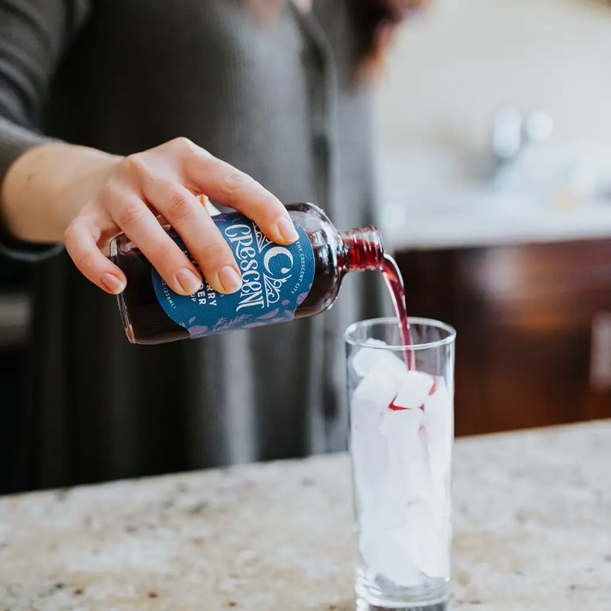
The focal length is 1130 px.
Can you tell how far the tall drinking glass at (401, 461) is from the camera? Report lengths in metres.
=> Roughly 0.597 m.
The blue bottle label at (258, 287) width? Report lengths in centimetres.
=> Just about 8.0 cm.
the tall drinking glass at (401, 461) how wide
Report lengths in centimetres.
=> About 5.2 cm across.
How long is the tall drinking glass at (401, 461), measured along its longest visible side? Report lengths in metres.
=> I'd put the tall drinking glass at (401, 461) at 0.154 m.
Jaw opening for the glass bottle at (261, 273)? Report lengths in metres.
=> 0.058 m, roughly.
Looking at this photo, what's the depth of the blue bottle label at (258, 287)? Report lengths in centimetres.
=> The camera is 57.0 cm from the blue bottle label at (258, 287).
